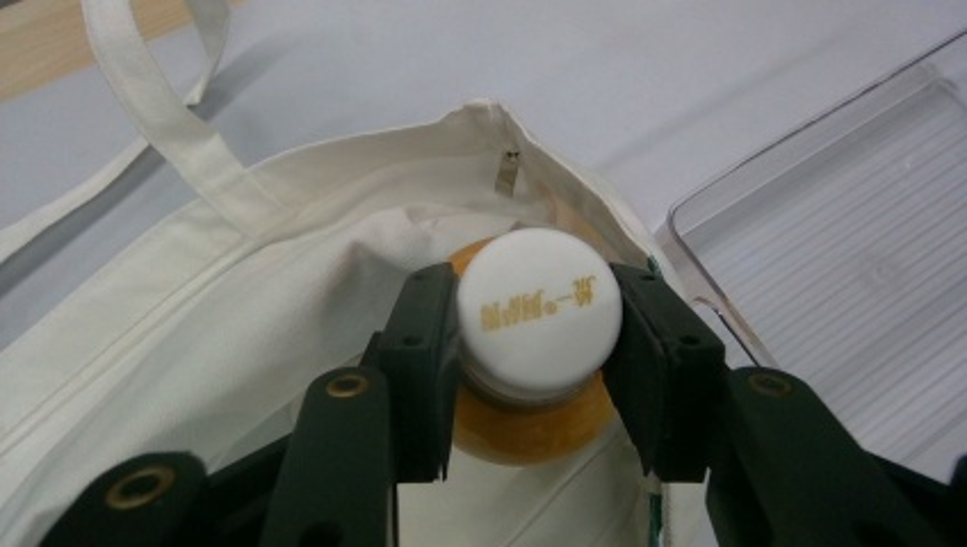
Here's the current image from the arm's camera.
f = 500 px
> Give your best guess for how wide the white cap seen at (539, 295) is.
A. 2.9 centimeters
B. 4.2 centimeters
A. 2.9 centimeters
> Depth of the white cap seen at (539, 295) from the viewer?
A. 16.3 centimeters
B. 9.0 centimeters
B. 9.0 centimeters
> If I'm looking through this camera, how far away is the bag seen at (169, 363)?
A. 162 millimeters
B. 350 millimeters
A. 162 millimeters
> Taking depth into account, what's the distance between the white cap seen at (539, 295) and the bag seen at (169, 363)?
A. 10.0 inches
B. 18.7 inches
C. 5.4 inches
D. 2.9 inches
C. 5.4 inches
